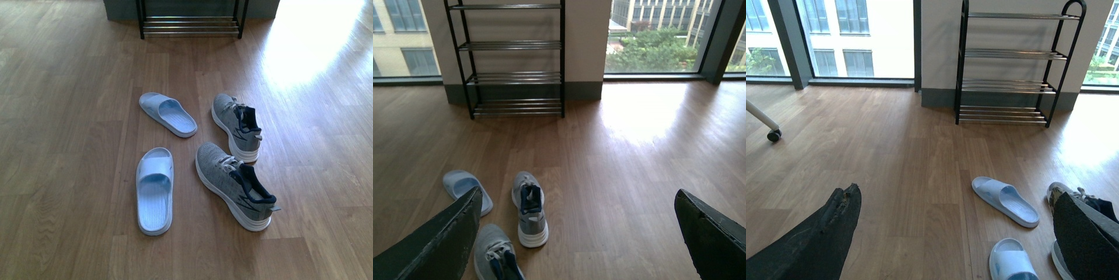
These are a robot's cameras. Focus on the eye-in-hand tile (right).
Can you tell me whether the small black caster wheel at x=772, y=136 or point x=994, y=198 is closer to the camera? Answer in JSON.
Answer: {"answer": "point x=994, y=198"}
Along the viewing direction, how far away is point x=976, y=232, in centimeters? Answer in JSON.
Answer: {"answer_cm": 67.9}
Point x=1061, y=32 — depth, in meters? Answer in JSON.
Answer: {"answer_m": 1.169}
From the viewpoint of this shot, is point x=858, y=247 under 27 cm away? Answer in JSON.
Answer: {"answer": false}
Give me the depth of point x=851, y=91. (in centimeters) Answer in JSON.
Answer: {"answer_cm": 167.1}
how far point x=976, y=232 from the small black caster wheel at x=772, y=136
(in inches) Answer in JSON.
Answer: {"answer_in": 40.4}
